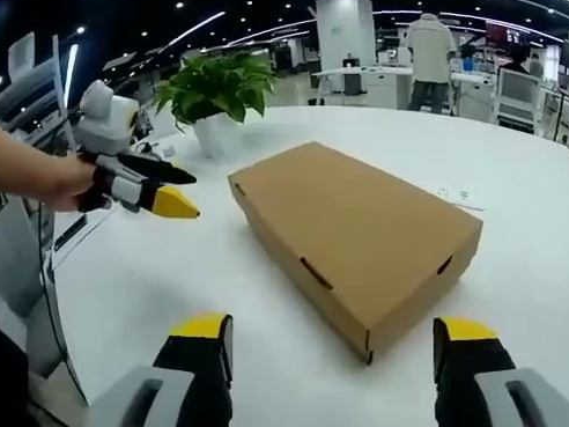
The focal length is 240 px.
How far from the camera would you say the surface at 251,39 is in centimeters? Answer: 539.0 cm
Work out which of the surface at 202,36 and the surface at 138,170 is closer to the camera. Answer: the surface at 138,170
Ranking the surface at 412,306 and the surface at 148,163 by distance from the camera, which comes out farther? Answer: the surface at 148,163
What's the 3D distance the surface at 138,170 to the surface at 412,306 in centimeters? Answer: 34.7 cm
how far away is the surface at 493,304 from the camera in this shot
(Unit: centimeters) Answer: 18.2 cm
Range to the surface at 243,10 in centimeters? Answer: 414.7 cm
Kindly provide the distance between the surface at 148,163 and the surface at 202,36. (Unit: centimeters) Answer: 716.7 cm
